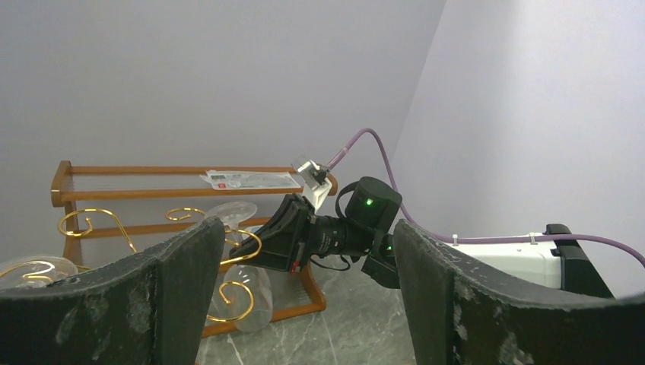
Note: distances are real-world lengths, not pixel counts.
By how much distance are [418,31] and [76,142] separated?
86.9cm

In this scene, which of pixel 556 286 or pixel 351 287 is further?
pixel 351 287

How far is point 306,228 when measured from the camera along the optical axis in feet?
1.45

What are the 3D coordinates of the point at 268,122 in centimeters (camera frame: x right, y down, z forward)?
(-13.1, -15.3, 80.5)

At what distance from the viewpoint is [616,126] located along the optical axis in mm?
649

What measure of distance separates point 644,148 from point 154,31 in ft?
3.09

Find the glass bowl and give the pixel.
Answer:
(246, 297)

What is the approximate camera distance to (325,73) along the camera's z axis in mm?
825

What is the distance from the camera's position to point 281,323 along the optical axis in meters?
0.72

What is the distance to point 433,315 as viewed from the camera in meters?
0.10

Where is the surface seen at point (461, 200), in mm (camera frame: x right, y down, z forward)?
(399, 45, 934)

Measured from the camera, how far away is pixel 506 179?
82.9 centimetres

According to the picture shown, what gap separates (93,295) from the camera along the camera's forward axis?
6.5cm

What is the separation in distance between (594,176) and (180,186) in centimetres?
83.2

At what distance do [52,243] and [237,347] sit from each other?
43.7 cm

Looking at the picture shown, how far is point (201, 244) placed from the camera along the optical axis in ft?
0.39

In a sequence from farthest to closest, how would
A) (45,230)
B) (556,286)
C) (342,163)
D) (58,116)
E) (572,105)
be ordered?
1. (342,163)
2. (572,105)
3. (45,230)
4. (58,116)
5. (556,286)

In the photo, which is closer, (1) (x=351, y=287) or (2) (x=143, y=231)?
(2) (x=143, y=231)
